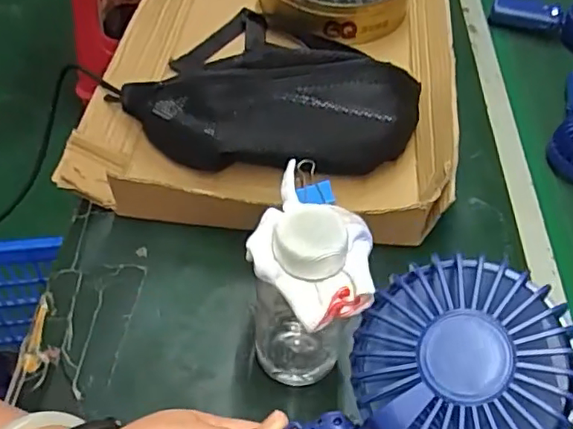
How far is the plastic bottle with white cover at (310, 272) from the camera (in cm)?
37.4
